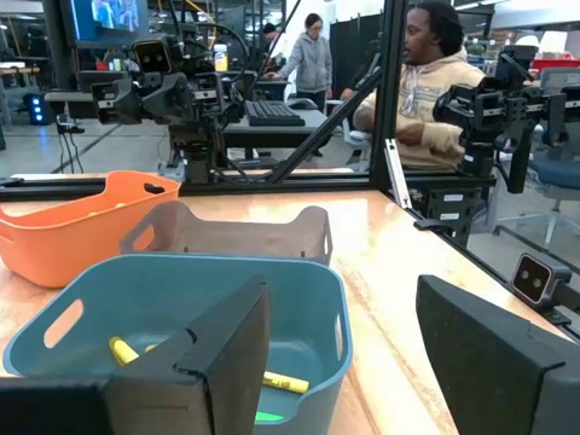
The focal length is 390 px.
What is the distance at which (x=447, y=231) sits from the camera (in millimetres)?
610

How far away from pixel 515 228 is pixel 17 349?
2924 millimetres

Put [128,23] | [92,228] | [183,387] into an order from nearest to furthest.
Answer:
[183,387]
[92,228]
[128,23]

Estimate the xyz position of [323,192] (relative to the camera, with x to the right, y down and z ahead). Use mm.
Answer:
(66, -49, 774)

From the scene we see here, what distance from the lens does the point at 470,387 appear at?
77 mm

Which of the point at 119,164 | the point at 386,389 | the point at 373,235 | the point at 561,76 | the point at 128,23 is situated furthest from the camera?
the point at 119,164

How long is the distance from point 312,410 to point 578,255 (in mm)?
2639

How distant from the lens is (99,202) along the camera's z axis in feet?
1.816

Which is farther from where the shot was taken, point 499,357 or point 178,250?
point 178,250

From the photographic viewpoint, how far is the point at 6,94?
478.7 cm

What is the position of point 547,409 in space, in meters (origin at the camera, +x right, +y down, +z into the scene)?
(0.038, 0.028, 0.055)

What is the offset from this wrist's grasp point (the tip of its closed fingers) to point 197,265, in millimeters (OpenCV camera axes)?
(-94, 21, 233)

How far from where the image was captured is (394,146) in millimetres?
770

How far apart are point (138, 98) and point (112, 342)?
1.136 feet

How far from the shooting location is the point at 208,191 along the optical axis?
749 mm

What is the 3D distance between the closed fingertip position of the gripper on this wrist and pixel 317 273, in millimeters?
230

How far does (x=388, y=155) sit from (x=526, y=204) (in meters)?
2.678

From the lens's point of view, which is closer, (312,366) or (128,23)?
(312,366)

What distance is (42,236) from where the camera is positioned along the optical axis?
15.12 inches

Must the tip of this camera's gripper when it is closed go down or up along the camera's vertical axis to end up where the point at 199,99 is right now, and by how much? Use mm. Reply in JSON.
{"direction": "up", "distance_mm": 188}

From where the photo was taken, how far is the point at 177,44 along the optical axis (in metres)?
0.570

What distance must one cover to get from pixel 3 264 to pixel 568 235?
3006 mm

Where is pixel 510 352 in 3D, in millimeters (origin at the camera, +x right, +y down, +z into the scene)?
(37, 23, 64)

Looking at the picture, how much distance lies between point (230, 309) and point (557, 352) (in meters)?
0.061

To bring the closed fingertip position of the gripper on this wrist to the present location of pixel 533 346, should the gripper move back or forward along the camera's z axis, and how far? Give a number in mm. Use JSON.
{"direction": "back", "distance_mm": 45}

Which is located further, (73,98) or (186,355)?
(73,98)

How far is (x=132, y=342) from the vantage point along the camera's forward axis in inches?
13.41
